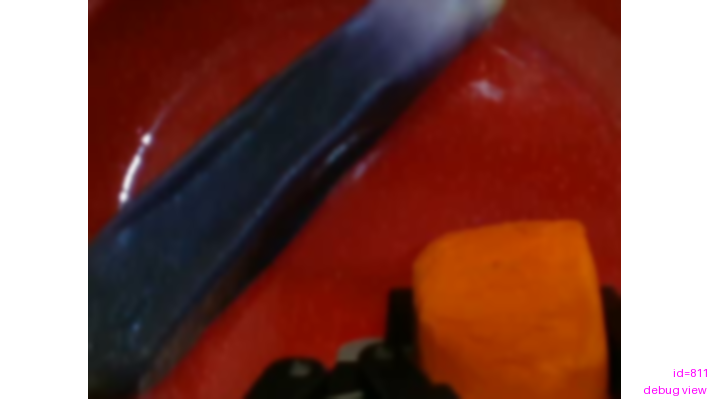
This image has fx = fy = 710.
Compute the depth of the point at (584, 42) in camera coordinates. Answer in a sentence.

Along the camera's viewing axis, the point at (584, 42) is 23.5 cm out.

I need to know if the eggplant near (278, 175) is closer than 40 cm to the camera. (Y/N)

Y

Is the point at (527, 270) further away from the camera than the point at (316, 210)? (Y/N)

N

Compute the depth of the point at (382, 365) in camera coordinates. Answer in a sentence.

The estimated depth of the point at (382, 365) from the camera is 13.1 cm.

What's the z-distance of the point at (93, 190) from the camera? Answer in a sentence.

The point at (93, 190) has a depth from the camera of 24.0 cm.

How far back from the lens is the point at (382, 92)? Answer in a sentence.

The image puts the point at (382, 92) at a depth of 21.2 cm.

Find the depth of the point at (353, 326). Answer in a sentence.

The camera sees the point at (353, 326) at a depth of 23.6 cm.

